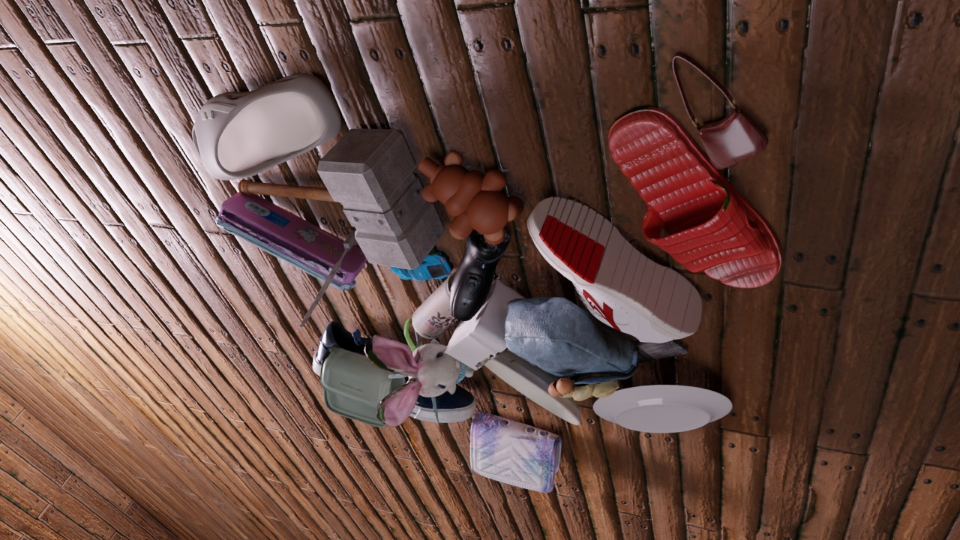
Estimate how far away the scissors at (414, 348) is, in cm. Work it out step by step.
Opposite edges: (403, 323), (403, 421)
Actual size parallel to the image plane ≈ 15.5 cm
Apparent size = 421 - 323 = 98 px
Focal length ≈ 690 px
Depth = focal length · actual size / apparent size = 690 · 15.5 / 98 = 109.1 cm
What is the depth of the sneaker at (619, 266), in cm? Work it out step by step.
Opposite edges: (529, 215), (691, 335)
Actual size parallel to the image plane ≈ 24.2 cm
Apparent size = √((691 - 529)² + (335 - 215)²) = 202 px
Depth = focal length · actual size / apparent size = 690 · 24.2 / 202 = 82.7 cm
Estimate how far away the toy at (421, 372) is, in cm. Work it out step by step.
Opposite edges: (372, 336), (442, 420)
Actual size parallel to the image plane ≈ 16.1 cm
Apparent size = √((442 - 372)² + (420 - 336)²) = 109 px
Depth = focal length · actual size / apparent size = 690 · 16.1 / 109 = 101.9 cm
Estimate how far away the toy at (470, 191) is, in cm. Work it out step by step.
Opposite edges: (428, 157), (494, 244)
Actual size parallel to the image plane ≈ 12.9 cm
Apparent size = √((494 - 428)² + (244 - 157)²) = 109 px
Depth = focal length · actual size / apparent size = 690 · 12.9 / 109 = 81.7 cm
